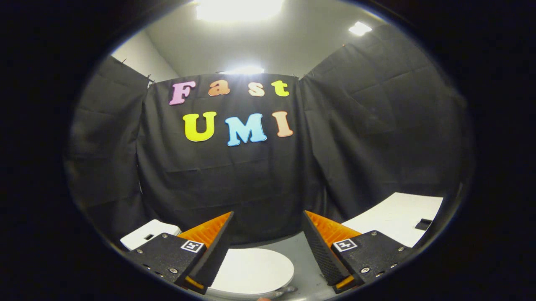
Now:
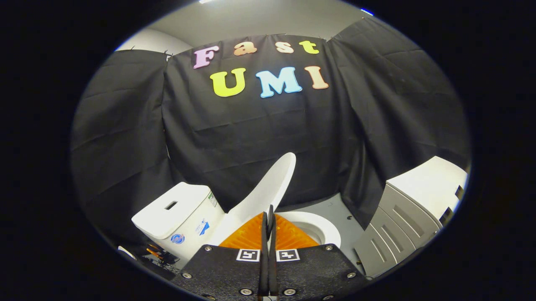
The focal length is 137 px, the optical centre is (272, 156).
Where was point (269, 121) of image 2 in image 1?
[234, 168]
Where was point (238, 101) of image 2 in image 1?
[207, 147]
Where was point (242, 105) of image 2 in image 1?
[210, 151]
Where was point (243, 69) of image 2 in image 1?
[214, 113]
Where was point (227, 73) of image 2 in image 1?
[198, 116]
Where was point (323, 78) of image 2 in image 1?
[288, 125]
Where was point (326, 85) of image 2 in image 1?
[291, 132]
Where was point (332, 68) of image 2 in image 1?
[299, 112]
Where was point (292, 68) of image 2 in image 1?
[260, 115]
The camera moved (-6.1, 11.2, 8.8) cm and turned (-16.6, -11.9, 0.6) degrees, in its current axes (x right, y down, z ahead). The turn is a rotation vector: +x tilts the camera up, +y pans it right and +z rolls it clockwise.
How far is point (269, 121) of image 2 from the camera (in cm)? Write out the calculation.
Same point in image 1: (234, 168)
Lens distortion: too large to triangulate
Depth by eye: about 106.5 cm
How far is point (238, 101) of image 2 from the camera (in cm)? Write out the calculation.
Same point in image 1: (207, 147)
Lens distortion: too large to triangulate
Depth by eye: about 103.3 cm
